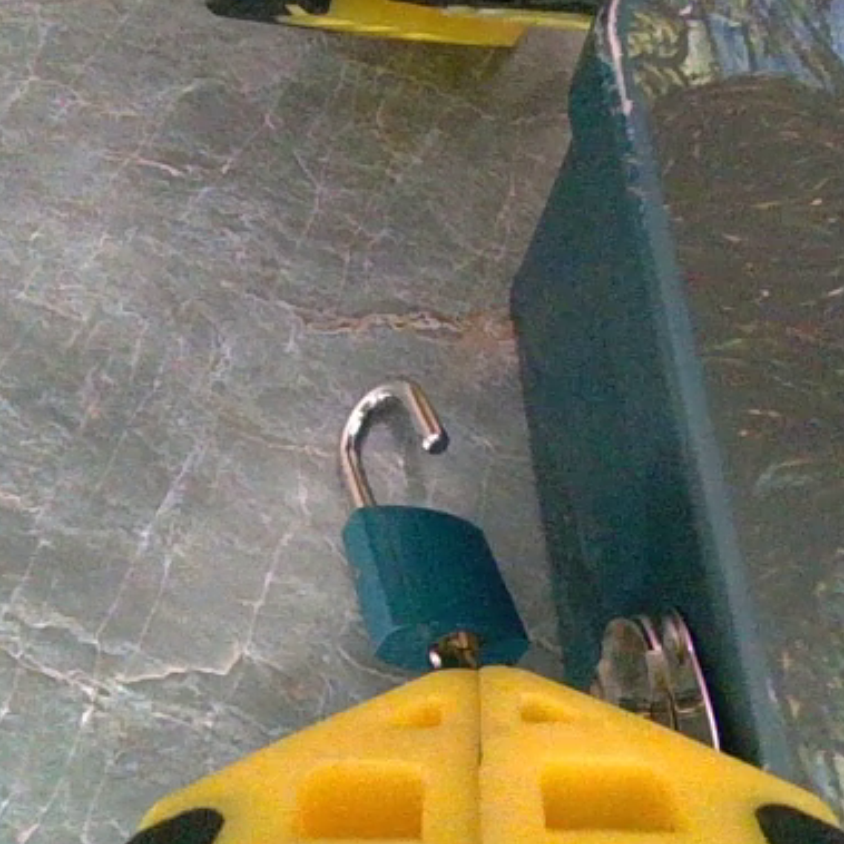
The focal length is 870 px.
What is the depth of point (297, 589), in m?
0.146
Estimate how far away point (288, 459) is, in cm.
15.2
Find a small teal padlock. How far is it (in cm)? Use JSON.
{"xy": [437, 604], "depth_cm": 13.1}
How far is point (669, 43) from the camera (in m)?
0.099
